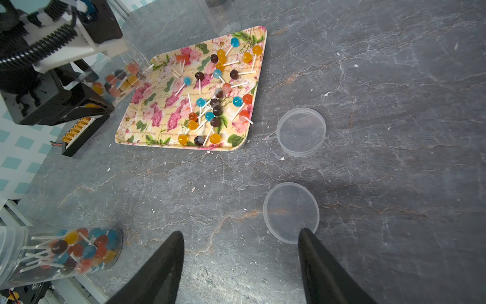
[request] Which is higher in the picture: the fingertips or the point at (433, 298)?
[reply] the fingertips
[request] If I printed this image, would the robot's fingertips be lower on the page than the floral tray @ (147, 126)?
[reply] yes
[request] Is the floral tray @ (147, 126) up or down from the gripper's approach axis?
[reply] down
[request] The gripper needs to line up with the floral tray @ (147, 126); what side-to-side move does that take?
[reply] 18.4 cm left
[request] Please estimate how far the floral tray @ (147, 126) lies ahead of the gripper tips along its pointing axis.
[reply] 25.6 cm
